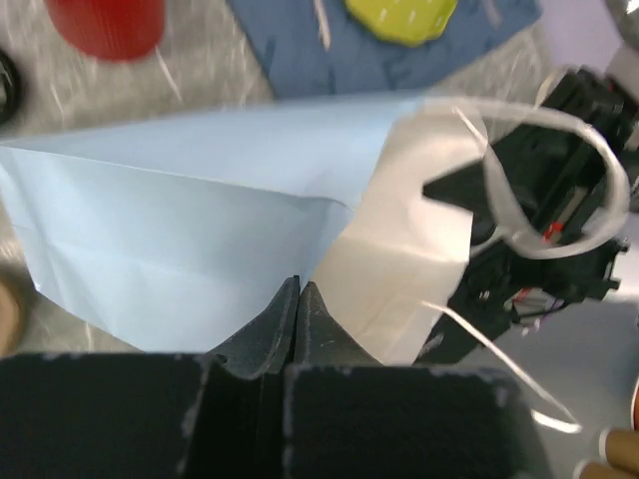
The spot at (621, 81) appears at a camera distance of 23.3 cm.
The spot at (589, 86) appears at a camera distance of 23.7 cm.
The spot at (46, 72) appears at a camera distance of 37.5 cm.
